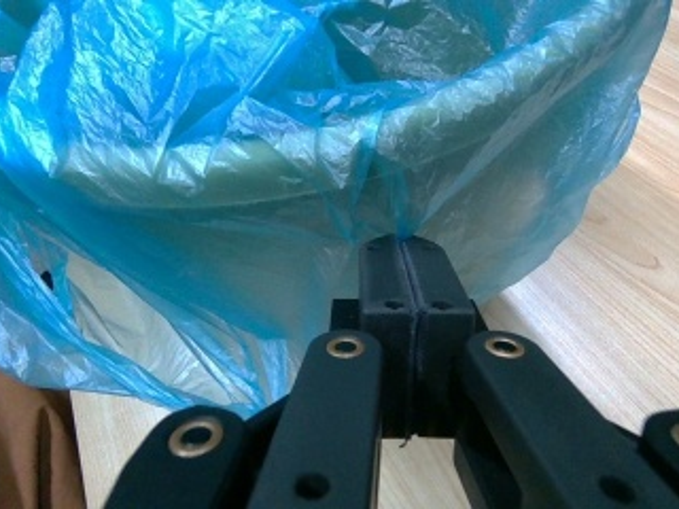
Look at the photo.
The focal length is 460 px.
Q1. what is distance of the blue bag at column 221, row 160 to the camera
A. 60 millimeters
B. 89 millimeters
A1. B

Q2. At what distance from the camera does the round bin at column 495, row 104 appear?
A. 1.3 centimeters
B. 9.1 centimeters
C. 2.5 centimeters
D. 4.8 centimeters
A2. B

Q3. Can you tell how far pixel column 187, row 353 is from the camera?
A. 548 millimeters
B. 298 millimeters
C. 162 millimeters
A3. C

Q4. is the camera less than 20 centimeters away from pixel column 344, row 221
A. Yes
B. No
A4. A

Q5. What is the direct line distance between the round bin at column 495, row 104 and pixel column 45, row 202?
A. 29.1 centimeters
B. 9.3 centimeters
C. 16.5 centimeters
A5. B

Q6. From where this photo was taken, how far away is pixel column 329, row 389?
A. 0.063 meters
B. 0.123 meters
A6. A

